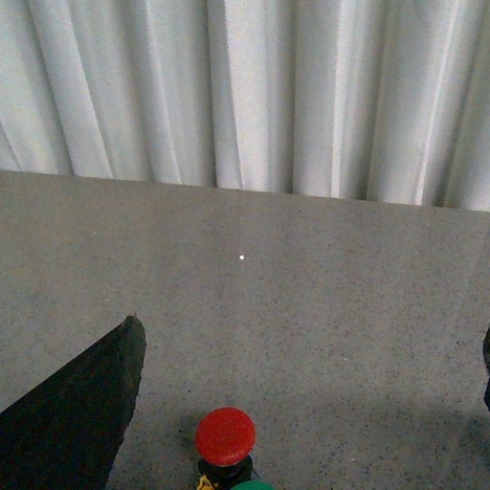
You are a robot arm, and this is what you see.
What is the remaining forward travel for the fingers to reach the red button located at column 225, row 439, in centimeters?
About 8.3 centimeters
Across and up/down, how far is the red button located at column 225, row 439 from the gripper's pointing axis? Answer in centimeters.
Left by 3.8 centimeters / down by 15.9 centimeters
